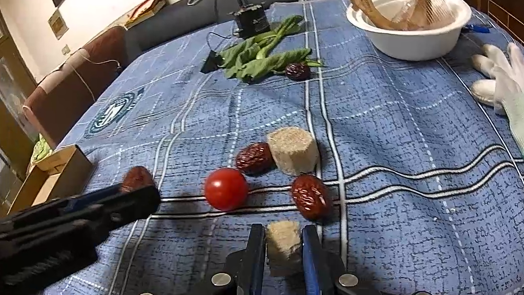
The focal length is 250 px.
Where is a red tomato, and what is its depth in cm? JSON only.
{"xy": [226, 186], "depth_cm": 15.2}
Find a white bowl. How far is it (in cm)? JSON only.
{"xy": [417, 45], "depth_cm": 19.3}
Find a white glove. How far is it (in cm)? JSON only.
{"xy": [485, 87], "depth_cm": 14.7}
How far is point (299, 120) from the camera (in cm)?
19.5
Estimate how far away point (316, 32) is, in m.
0.346
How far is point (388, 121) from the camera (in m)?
0.174
